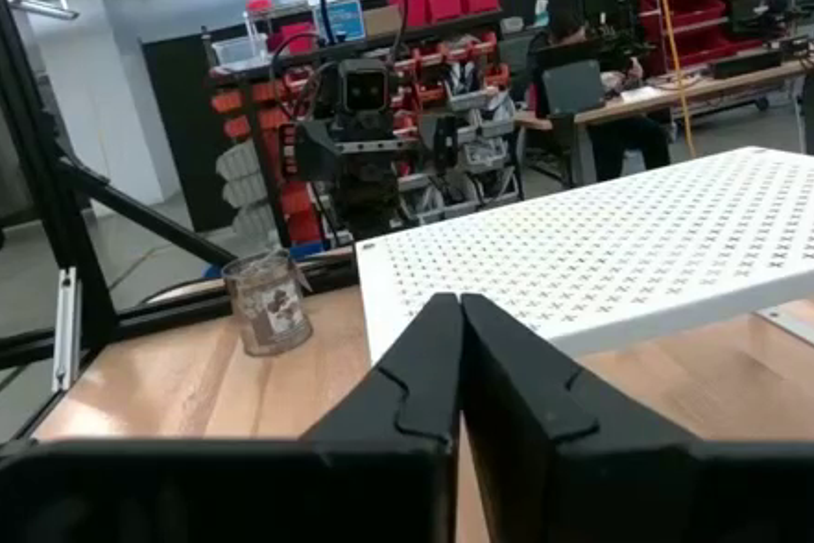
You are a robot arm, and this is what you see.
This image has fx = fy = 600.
Give the depth of the board at <578, 276> relative to the camera. -> 30.0 centimeters
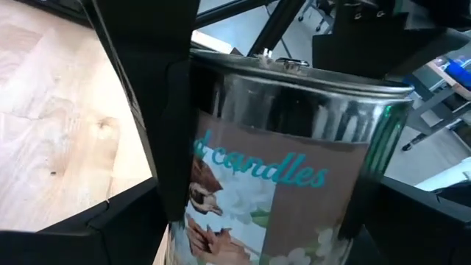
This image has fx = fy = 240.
Give the depth of the silver candle stick holder at <294, 169> relative to the camera. -> 6.0 centimeters
